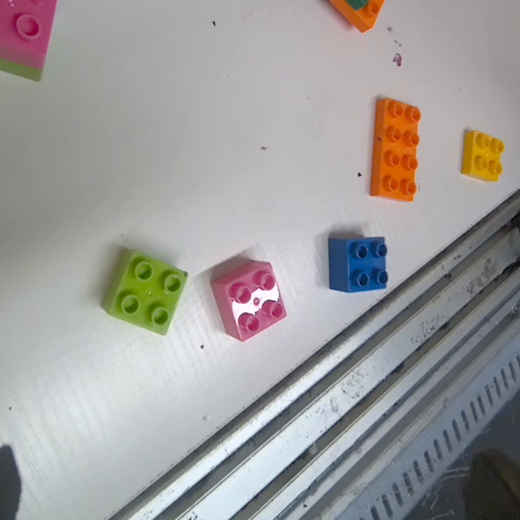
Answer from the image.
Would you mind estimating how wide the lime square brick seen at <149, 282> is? around 3.4 centimetres
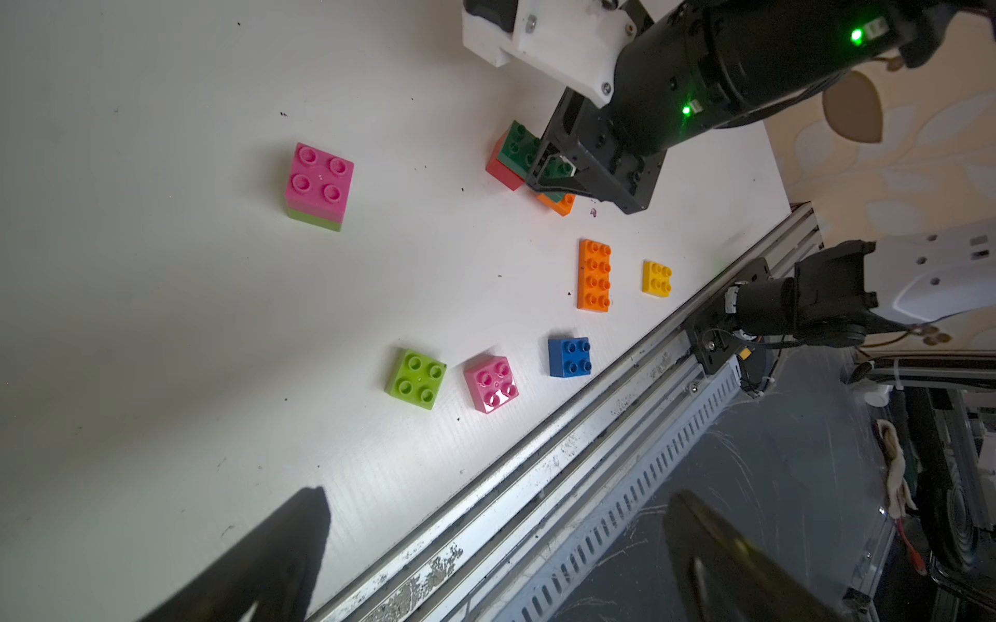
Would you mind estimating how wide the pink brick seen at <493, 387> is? around 3.5 centimetres
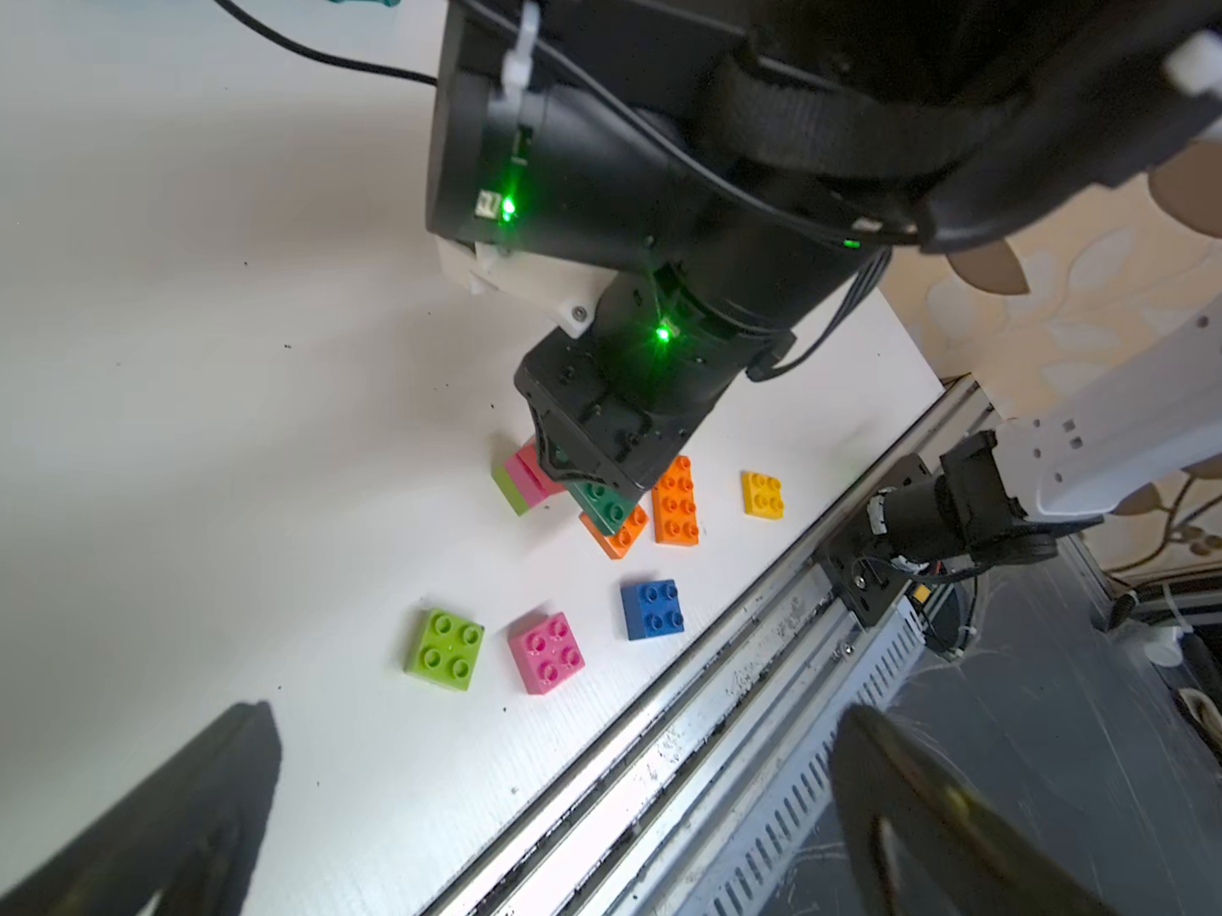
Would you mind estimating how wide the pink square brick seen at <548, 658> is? around 3.5 centimetres
